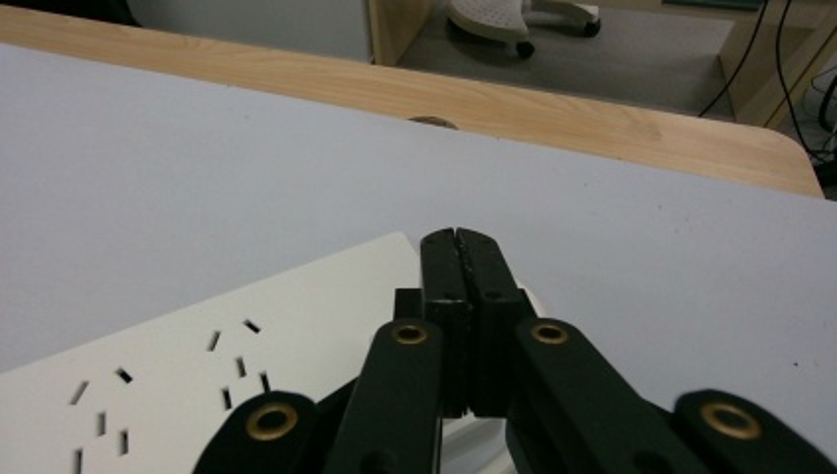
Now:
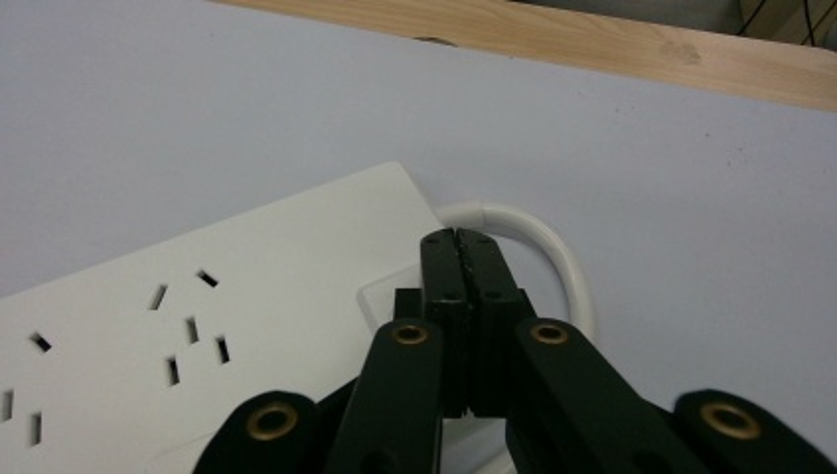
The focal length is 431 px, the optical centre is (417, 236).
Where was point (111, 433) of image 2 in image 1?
[181, 446]
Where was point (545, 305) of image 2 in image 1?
hidden
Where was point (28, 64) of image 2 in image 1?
[96, 143]
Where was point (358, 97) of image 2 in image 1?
[369, 173]
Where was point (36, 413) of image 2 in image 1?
[123, 430]
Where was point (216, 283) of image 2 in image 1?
[259, 330]
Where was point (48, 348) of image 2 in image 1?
[130, 380]
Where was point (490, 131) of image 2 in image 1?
[479, 202]
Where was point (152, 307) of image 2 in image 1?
[209, 348]
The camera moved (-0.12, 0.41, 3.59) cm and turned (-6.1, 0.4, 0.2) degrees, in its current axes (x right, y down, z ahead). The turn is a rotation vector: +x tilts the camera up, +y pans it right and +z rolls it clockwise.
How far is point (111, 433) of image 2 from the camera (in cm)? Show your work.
In image 1: (181, 446)
Lens distortion: small
Without the rotation = (181, 446) rotated by (6.1, -0.4, -0.2) degrees = (188, 393)
Disparity in x = 188 − 111 = 77 px
Pixels from centre = 188 − 417 = -229 px
Depth = (focal length × move right − pixels from centre × move ahead) ÷ disparity = (431 × (-0.12) − (-229) × 3.59) ÷ 77 = (-51.72 − (-822.11)) ÷ 77 = 770.39 ÷ 77 = 10.0 cm
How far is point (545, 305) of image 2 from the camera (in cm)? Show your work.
In image 1: hidden, so can't triangulate
Estimated depth ≈ 14.4 cm
